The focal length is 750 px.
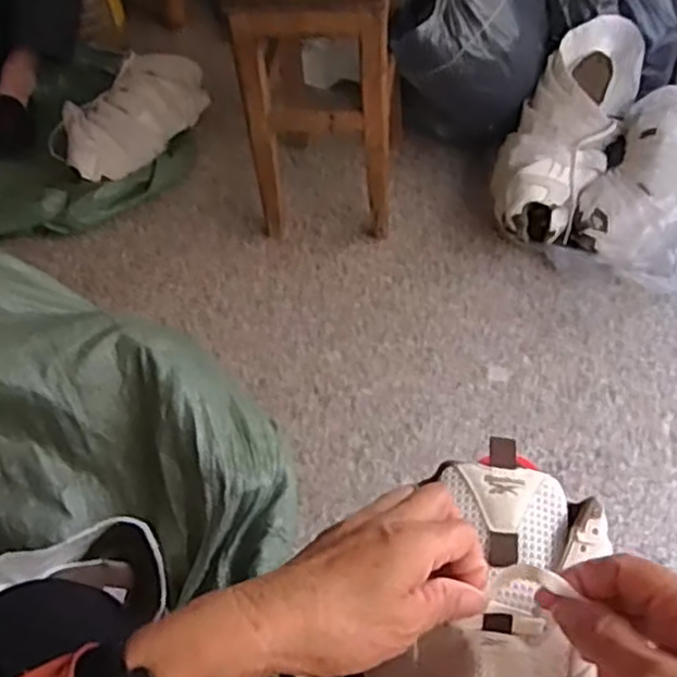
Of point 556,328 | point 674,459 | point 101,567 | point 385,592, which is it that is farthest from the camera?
point 556,328

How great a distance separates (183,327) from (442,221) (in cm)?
49.5

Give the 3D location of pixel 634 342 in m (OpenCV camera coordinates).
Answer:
(0.451, 0.006, 1.132)

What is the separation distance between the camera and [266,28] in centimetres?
106.8

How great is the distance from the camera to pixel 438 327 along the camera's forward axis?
118.2cm

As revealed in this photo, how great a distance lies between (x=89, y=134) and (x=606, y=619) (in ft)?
4.025

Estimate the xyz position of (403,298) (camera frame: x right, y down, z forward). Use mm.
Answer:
(106, -63, 1226)

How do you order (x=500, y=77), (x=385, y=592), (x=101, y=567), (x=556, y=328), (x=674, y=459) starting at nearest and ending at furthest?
(x=385, y=592) → (x=101, y=567) → (x=674, y=459) → (x=556, y=328) → (x=500, y=77)

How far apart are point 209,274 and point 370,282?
10.56 inches

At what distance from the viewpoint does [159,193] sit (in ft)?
4.596

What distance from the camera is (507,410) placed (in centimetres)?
105.5

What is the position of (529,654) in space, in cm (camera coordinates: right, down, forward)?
(9.8, 16.3, 37.3)

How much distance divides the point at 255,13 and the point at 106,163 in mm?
417

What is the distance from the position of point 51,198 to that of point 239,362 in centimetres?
47.5

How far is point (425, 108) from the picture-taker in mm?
1395

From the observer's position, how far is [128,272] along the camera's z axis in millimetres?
1295

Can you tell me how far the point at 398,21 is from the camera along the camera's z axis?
4.092 ft

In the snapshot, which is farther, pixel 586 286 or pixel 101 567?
pixel 586 286

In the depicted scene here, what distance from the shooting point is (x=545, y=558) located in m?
0.394

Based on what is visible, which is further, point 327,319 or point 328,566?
point 327,319

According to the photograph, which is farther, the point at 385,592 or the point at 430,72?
the point at 430,72

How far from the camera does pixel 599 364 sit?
1106mm

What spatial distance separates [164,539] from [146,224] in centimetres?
67.8
